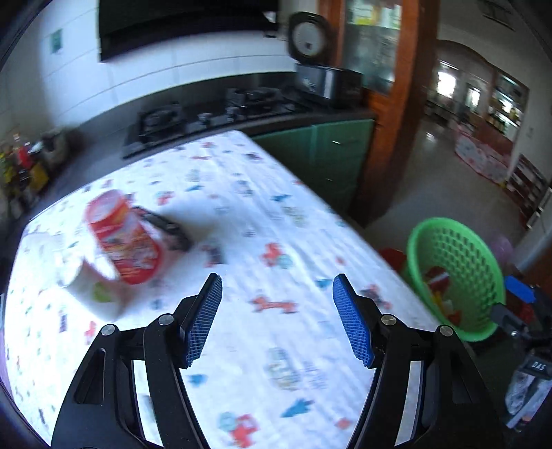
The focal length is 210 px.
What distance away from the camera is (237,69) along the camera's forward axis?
0.91 metres

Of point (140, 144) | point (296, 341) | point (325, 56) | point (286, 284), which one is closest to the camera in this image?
point (296, 341)

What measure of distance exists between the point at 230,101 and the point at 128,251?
0.89 meters

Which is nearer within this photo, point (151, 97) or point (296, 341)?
point (296, 341)

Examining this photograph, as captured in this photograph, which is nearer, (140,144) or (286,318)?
(286,318)

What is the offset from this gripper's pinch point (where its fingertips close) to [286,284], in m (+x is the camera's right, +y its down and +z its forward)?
(0.011, 0.038, 0.116)

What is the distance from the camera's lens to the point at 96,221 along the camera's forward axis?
0.515 feet

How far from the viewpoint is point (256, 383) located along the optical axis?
0.542 feet

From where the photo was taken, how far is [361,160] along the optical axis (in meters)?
1.07

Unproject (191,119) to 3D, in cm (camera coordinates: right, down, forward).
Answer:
(-33.7, -40.8, 71.9)

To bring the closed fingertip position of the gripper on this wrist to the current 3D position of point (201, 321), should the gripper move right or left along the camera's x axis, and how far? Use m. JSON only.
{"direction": "left", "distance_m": 0.035}

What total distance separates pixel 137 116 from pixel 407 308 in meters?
1.20

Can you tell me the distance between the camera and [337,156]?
94.6cm

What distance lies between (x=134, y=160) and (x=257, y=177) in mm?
414

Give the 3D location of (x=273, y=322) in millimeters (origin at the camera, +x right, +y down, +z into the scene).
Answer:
(-5, 107, 213)

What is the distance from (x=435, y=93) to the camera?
3614mm

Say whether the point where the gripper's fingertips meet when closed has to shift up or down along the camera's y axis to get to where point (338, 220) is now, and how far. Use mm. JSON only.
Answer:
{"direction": "up", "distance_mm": 39}

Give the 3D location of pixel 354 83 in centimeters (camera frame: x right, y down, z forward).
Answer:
(34.2, -62.2, 75.6)

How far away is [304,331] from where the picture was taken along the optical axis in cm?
20.6

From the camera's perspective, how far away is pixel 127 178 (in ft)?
1.34

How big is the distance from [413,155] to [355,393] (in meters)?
2.93

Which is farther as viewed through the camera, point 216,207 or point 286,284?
point 216,207

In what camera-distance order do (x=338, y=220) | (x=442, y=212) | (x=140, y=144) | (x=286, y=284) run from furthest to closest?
(x=442, y=212) → (x=140, y=144) → (x=338, y=220) → (x=286, y=284)

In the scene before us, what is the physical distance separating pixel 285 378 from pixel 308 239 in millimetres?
185

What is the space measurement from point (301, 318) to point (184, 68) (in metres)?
1.13

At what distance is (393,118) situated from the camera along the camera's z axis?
0.84 meters

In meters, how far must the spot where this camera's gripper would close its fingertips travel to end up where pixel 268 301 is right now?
0.12
